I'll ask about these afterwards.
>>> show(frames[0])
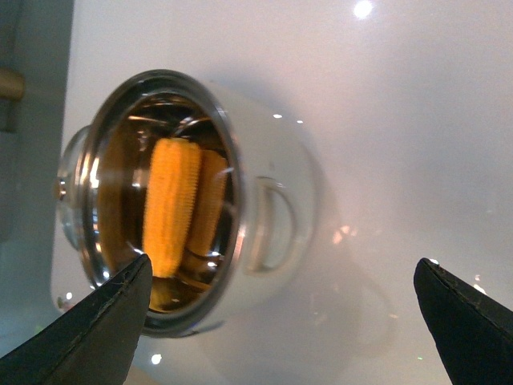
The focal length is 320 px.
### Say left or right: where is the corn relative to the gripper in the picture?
left

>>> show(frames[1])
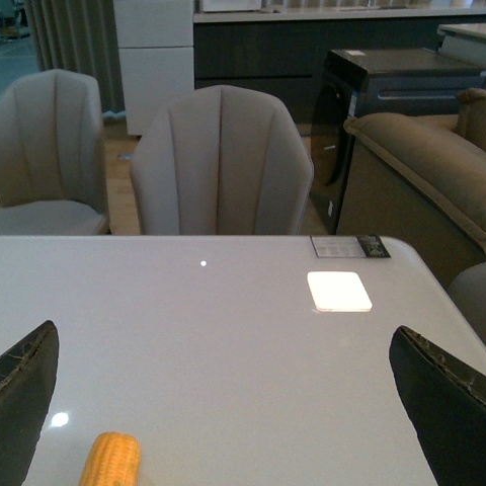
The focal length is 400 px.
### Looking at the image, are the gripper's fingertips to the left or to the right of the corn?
right

